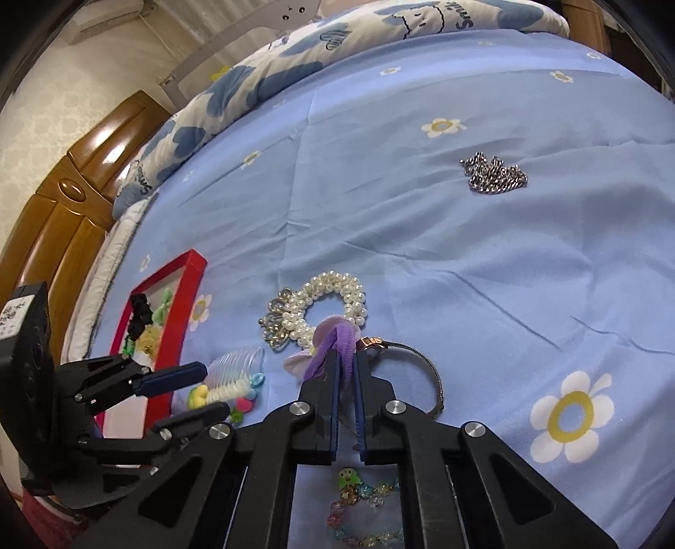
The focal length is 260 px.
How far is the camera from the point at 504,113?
0.202m

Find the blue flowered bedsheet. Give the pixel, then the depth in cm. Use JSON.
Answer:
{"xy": [422, 236], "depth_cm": 17.4}

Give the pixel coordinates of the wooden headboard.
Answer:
[63, 219]

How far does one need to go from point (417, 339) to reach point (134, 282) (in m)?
0.575

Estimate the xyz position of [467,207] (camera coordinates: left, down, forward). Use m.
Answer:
(-0.092, -0.061, 0.170)

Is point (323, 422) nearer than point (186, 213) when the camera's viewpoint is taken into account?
Yes

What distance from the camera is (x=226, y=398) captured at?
15.6 cm

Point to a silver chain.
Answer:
[493,173]

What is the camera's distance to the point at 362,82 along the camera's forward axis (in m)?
0.396

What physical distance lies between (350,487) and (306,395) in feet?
0.227

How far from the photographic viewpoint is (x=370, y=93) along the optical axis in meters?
0.347

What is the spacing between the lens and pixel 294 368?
0.513 feet

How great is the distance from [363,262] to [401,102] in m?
0.277

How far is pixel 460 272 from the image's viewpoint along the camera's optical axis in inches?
5.75

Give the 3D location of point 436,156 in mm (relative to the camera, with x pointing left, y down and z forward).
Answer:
(-88, -126, 211)

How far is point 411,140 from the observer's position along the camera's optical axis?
238mm

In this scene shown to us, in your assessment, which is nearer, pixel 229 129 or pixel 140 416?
pixel 140 416

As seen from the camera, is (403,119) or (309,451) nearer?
(309,451)

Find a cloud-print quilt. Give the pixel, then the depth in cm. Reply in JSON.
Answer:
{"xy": [261, 80], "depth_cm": 57.4}

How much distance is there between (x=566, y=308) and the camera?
0.104 meters

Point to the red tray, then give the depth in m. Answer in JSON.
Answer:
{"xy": [192, 270], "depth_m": 0.272}

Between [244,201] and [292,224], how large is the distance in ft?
0.425

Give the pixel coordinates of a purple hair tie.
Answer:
[337, 346]
